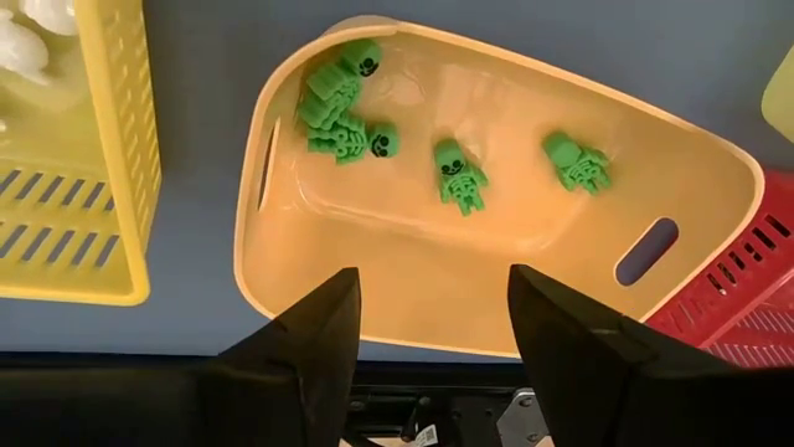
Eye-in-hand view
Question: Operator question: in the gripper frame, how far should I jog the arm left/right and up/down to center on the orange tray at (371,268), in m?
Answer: Left: 0.021 m, down: 0.022 m

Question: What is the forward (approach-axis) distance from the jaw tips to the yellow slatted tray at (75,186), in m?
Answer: About 0.052 m

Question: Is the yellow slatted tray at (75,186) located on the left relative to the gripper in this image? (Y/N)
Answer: Y

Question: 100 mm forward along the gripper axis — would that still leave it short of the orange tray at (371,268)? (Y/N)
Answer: N

